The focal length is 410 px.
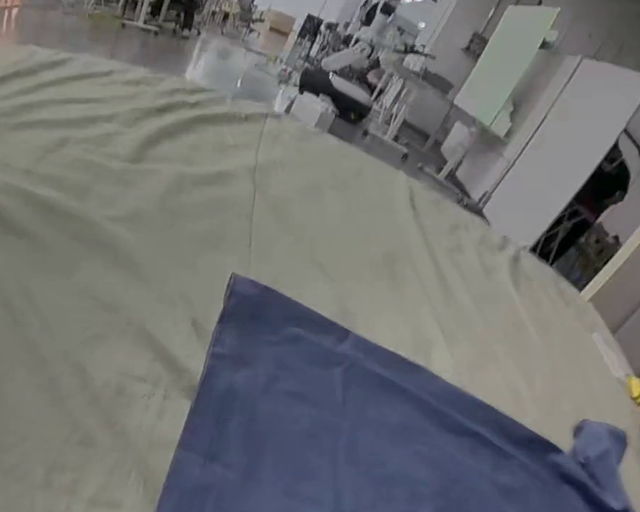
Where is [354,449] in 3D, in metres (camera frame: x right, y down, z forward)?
(0.024, 0.110, 0.220)

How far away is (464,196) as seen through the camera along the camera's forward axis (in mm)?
3815

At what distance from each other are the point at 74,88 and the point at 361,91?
361.0 centimetres

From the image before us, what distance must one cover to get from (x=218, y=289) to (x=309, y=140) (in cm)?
52.4

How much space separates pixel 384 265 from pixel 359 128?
3642 mm

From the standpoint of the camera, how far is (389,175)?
829 millimetres

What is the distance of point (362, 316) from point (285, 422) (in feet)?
0.516

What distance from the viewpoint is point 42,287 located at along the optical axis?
0.206 metres

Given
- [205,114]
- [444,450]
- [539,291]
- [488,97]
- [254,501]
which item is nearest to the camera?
[254,501]

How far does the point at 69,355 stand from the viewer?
0.591ft

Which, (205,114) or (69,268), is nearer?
(69,268)

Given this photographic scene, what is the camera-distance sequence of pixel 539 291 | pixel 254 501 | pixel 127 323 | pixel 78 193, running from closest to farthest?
pixel 254 501, pixel 127 323, pixel 78 193, pixel 539 291

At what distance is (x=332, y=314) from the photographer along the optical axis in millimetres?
332

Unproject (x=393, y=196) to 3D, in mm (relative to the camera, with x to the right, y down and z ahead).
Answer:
(128, -106, 713)

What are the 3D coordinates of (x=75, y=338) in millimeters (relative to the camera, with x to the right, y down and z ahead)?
(-132, 40, 191)

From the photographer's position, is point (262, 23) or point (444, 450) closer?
point (444, 450)

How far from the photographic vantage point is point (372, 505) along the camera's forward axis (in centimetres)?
19.6

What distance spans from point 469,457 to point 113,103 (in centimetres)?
57.9

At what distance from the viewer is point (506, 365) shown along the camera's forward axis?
45.0 cm

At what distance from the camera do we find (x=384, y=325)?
36.2cm

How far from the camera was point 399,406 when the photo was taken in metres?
0.271

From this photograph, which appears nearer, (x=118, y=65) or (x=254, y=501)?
(x=254, y=501)

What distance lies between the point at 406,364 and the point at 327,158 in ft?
1.510
